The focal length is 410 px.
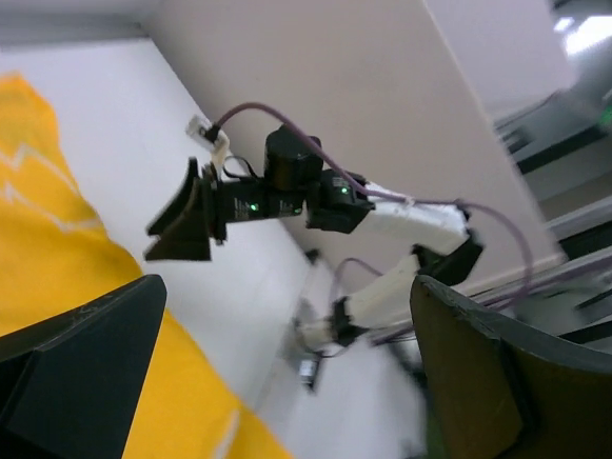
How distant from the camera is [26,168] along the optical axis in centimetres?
44.6

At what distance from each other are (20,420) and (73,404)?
1.7cm

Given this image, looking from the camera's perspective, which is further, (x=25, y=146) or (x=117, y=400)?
(x=25, y=146)

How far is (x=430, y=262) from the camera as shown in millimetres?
682

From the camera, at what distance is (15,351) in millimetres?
75

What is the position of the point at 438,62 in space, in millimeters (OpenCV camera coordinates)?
(291, -366, 878)

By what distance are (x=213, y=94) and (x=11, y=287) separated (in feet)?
2.492

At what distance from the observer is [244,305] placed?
80.8 centimetres

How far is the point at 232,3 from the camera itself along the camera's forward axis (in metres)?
0.914

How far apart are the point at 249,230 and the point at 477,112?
584mm

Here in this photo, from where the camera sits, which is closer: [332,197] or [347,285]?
[332,197]

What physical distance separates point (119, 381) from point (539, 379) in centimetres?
10.2

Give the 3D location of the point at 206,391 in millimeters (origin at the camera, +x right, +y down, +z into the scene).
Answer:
(-131, 214, 529)

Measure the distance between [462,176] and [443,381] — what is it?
0.936m

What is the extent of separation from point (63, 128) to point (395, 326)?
1.033 meters

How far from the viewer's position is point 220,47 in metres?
0.966

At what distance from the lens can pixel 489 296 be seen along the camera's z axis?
1.030m

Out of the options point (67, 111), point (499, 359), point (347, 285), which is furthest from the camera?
point (347, 285)

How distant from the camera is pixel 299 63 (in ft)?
3.085

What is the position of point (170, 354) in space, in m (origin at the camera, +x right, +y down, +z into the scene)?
(-0.172, 0.157, 0.503)

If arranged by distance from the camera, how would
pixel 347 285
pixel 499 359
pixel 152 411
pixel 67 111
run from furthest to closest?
pixel 347 285
pixel 67 111
pixel 152 411
pixel 499 359

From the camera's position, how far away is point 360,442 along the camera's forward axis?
93.7 centimetres

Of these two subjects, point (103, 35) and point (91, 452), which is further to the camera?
point (103, 35)
